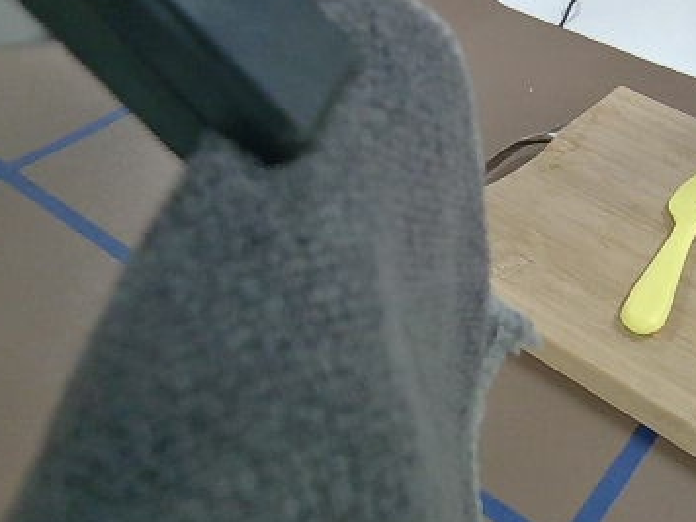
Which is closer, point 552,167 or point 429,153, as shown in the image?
point 429,153

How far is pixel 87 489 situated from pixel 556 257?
0.414 metres

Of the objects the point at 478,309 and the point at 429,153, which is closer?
the point at 429,153

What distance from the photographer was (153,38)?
0.360 ft

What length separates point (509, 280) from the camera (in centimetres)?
47.3

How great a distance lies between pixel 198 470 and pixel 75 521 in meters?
0.013

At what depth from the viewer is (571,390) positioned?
1.430 feet

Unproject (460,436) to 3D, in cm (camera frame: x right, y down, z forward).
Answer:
(1.9, 2.9, 15.1)

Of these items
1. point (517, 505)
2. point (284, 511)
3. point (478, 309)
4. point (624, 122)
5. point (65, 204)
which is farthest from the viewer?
point (624, 122)

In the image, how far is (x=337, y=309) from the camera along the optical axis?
0.109 meters

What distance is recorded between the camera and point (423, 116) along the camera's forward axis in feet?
0.433

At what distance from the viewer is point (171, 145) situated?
118 millimetres

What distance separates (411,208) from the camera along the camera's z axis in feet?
0.426

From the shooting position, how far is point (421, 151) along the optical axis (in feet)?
0.432

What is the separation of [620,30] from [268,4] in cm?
88.8

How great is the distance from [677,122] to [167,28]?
0.536 meters

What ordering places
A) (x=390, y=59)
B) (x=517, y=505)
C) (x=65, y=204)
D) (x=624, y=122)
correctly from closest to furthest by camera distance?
(x=390, y=59), (x=517, y=505), (x=65, y=204), (x=624, y=122)

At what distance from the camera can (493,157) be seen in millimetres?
575

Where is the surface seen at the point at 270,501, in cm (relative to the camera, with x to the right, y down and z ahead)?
(-0.8, 2.5, 9.8)

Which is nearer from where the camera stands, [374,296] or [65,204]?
[374,296]

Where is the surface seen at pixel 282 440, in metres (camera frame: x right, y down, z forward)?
(-0.007, 0.020, 0.101)

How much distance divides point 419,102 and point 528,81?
0.543 metres
